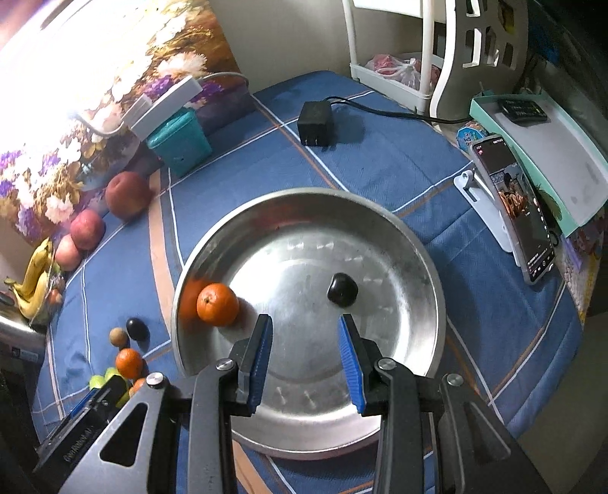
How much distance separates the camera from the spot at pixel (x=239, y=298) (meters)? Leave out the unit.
0.219
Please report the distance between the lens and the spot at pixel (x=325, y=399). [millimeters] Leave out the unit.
170
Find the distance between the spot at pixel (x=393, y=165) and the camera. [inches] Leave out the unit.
9.8
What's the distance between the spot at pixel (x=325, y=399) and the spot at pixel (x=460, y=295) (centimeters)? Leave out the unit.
15.4
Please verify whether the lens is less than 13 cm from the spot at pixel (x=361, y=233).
No
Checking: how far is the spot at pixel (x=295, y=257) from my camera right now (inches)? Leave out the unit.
8.9
